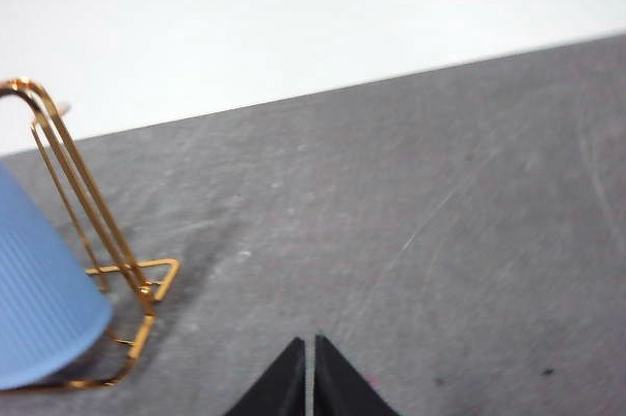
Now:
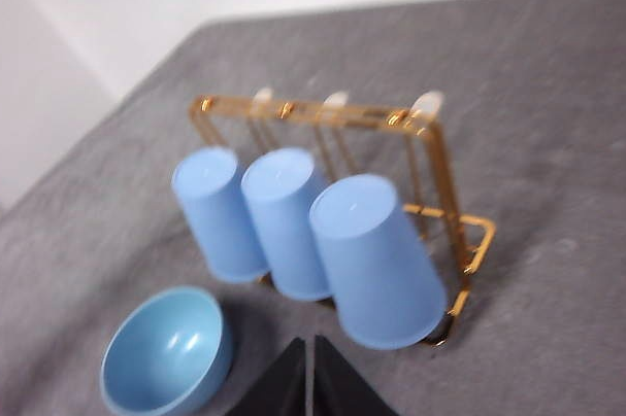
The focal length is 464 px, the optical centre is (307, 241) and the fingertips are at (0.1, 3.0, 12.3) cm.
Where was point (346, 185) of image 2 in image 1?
out of view
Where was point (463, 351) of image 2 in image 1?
[148, 376]
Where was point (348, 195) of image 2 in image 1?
out of view
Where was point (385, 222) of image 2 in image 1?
out of view
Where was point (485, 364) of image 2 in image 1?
[171, 377]
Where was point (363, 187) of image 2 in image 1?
out of view
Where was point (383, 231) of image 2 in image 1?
out of view
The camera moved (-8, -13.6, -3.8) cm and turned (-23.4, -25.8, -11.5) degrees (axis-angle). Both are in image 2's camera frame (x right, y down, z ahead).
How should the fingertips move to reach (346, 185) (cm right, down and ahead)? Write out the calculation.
Same point in image 1: out of view, so can't triangulate
Estimated depth ~ 30.4 cm
Right of the camera = (x - centre x) * depth / focal length = (346 - 307) * 30.4 / 464 = 2.6 cm
Down from the camera = (y - centre y) * depth / focal length = (185 - 241) * 30.4 / 464 = -3.7 cm
Offset = (right, down, depth) - fingertips = (2.6, -3.7, 30.4) - (0.1, 3.0, 12.3) = (2.5, -6.7, 18.1) cm
Between the fingers? no
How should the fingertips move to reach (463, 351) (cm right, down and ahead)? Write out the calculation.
Same point in image 1: (148, 376)
Lens distortion: small
Corrected for the turn = (148, 376) rotated by (23.4, 25.8, 11.5) degrees = (363, 168)
Parallax in y = 168 - 351 = -183 px
Pixels from centre = 168 - 241 = -73 px
Depth = (focal length * move down - pixels from centre * move ahead) / parallax = (464 * (-13.6) - (-73) * (-3.8)) / (-183) = (-6310.4 - 277.4) / (-183) = -6587.8 / (-183) = 36.0 cm
Right of the camera = (x - centre x) * depth / focal length = (463 - 307) * 36.0 / 464 = 12.1 cm
Down from the camera = (y - centre y) * depth / focal length = (351 - 241) * 36.0 / 464 = 8.5 cm
Offset = (right, down, depth) - fingertips = (12.1, 8.5, 36.0) - (0.1, 3.0, 12.3) = (12.0, 5.5, 23.7) cm
Between the fingers? no
